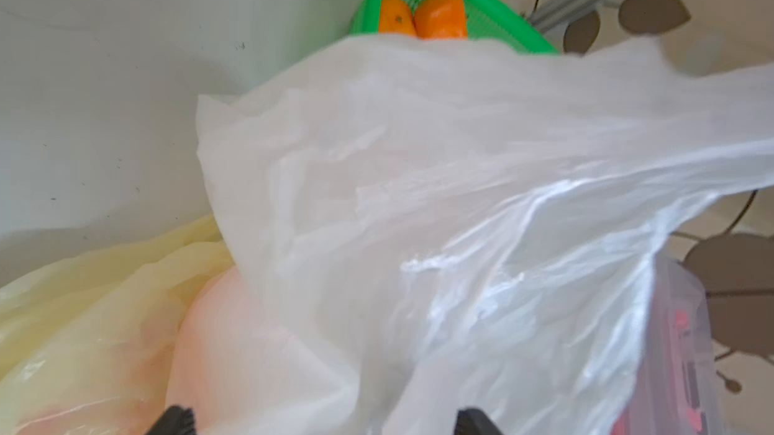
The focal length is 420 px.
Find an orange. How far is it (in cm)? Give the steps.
Pixel: (442, 10)
Endpoints: (414, 15), (465, 14)
Size in the image = √((465 − 414)² + (15 − 14)²) = 51 px
True size ≈ 5.5 cm
Distance = focal length × true size ÷ size in the image = 420 × 5.5 ÷ 51 = 45.3 cm
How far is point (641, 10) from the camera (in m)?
0.66
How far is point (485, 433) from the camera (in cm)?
8.3
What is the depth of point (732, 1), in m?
0.57
